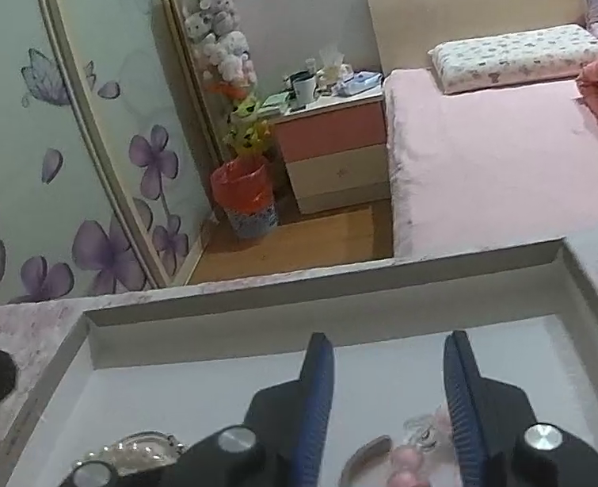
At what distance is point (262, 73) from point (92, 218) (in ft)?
3.617

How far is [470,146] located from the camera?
47.61 inches

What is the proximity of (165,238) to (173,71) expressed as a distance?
772 millimetres

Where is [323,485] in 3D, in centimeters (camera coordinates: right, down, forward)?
(0.7, 10.9, 20.3)

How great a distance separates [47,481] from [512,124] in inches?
52.98

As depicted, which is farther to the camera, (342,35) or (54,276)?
(342,35)

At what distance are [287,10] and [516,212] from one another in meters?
1.552

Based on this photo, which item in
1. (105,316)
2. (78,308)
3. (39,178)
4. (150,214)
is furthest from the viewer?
(150,214)

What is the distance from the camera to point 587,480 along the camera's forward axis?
55 millimetres

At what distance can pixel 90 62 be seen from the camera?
147.3cm

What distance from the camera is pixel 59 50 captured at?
4.380 feet

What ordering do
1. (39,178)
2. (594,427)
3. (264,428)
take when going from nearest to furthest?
1. (264,428)
2. (594,427)
3. (39,178)

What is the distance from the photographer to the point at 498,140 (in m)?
1.191

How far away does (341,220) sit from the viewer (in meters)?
2.001

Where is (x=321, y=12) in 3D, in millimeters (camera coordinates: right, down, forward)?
(71, -1014, 1982)

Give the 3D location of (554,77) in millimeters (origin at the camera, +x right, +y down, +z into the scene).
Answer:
(882, -592, 1476)

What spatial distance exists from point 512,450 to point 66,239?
1.464 m

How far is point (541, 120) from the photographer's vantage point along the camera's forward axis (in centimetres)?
122.5

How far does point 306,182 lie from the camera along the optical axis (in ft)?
6.706

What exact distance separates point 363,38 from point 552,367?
2.045 meters

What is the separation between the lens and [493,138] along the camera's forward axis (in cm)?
121.2

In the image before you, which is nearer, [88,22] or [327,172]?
[88,22]

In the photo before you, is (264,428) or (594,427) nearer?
(264,428)
